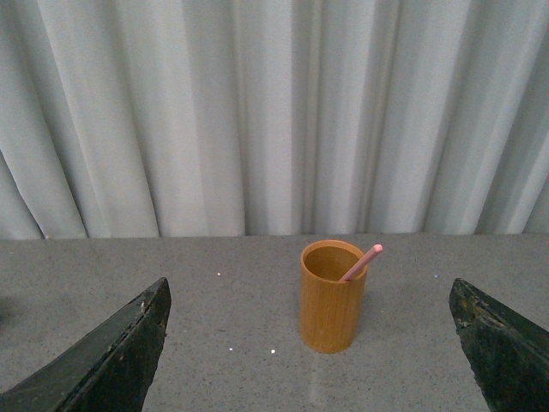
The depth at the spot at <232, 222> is 66.8 cm.
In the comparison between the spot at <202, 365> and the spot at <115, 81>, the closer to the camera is the spot at <202, 365>.
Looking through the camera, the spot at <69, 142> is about 58.9 cm away.
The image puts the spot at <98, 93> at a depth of 51.8 cm.
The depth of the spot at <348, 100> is 56.7 cm.
